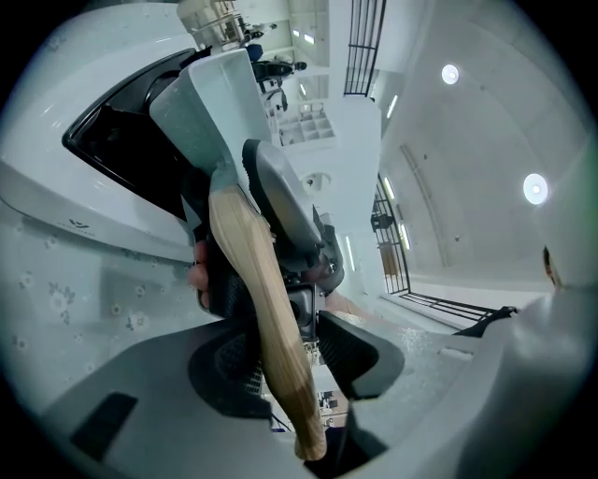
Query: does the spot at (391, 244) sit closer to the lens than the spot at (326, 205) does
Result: No
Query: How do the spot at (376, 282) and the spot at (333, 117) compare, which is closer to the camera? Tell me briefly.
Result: That would be the spot at (333, 117).
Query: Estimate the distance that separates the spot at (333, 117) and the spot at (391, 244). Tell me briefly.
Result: That's roughly 3.85 m.
